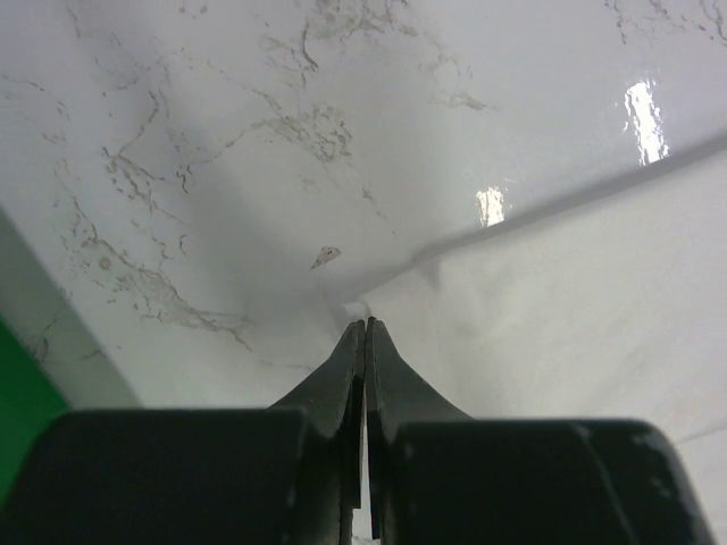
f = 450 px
Q: need distance pixel (282, 198) to pixel (308, 76)
(Unit: centimeters)
A: 4.2 cm
Q: What's the length of the vector from pixel (395, 174) to pixel (336, 312)? (Unit: centimeters)
A: 5.7 cm
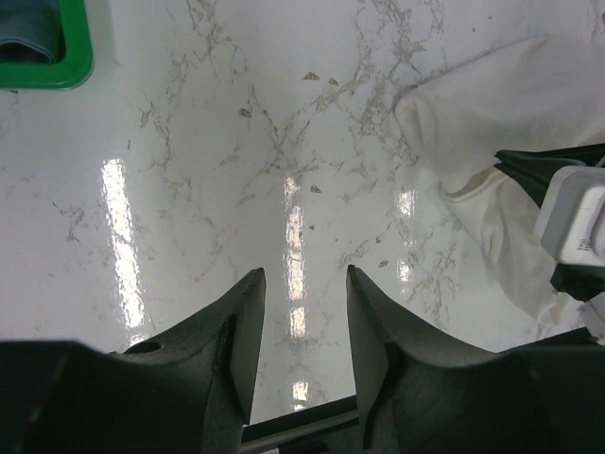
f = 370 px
Q: need distance pixel (258, 292) to pixel (242, 223)
(Unit: centimeters)
A: 18.3 cm
Q: What's the length of the vector from pixel (400, 46) to pixel (482, 80)? (Unit: centimeters)
A: 9.8 cm
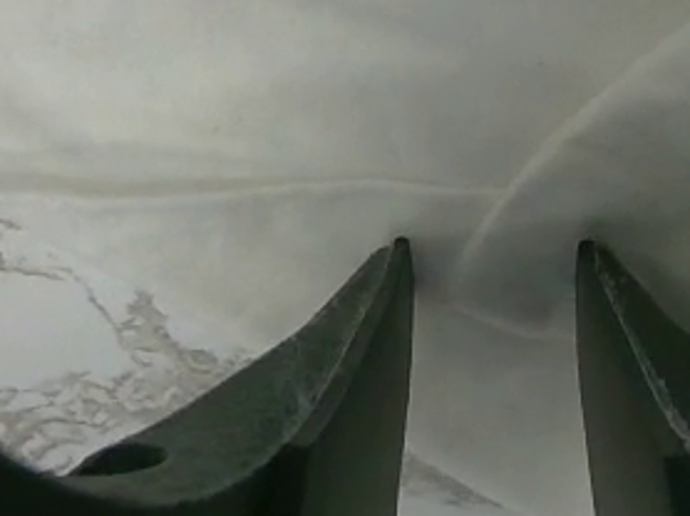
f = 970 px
Q: need distance pixel (495, 477) to pixel (490, 182)
(Unit: centimeters)
A: 6.6 cm
Q: What's the length of the vector from pixel (98, 97) to pixel (480, 167)? (Unit: centimeters)
A: 5.5 cm
